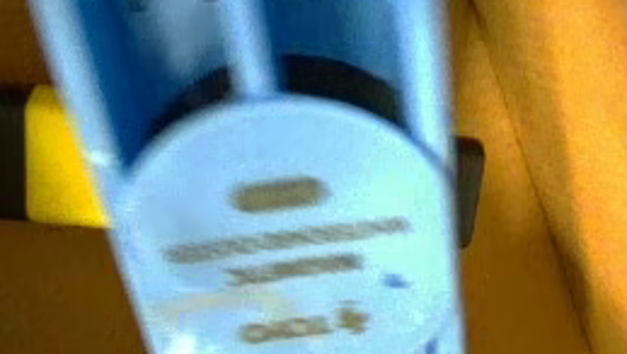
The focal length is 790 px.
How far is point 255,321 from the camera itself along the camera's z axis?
0.11 metres

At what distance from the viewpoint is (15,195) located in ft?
0.51

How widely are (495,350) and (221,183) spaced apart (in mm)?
114

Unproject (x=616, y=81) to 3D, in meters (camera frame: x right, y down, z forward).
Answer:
(0.046, -0.014, 0.117)

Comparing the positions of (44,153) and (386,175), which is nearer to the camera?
(386,175)

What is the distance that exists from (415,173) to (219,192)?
0.03 meters

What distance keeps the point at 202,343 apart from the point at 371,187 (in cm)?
3.3

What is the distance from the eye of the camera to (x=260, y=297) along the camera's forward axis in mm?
111

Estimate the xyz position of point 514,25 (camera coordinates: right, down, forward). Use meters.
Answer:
(0.038, -0.029, 0.150)

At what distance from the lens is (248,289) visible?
0.11 metres

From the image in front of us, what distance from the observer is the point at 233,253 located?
108 mm

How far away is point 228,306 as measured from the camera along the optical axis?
11.1 centimetres

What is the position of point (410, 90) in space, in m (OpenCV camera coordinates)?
(0.014, -0.012, 0.110)

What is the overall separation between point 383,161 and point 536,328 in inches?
4.27

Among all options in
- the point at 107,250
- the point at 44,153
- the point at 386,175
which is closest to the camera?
the point at 386,175

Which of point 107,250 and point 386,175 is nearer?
point 386,175

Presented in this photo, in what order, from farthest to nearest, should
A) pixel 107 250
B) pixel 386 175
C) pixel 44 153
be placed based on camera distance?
pixel 107 250 → pixel 44 153 → pixel 386 175

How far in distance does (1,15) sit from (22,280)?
2.20 inches

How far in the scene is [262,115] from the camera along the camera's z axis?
0.336 ft

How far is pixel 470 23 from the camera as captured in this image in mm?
172

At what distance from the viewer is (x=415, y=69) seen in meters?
0.11

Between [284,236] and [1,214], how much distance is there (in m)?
0.07
